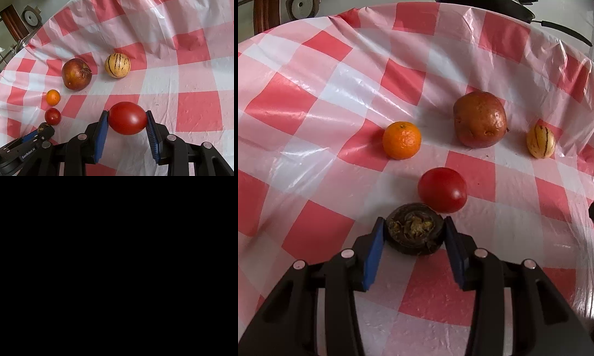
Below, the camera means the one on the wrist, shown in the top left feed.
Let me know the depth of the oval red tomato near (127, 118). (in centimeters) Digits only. 9.9
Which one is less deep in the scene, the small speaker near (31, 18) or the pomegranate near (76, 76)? pomegranate
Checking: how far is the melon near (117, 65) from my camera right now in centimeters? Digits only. 20.1
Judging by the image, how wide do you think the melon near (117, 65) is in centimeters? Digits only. 4.6
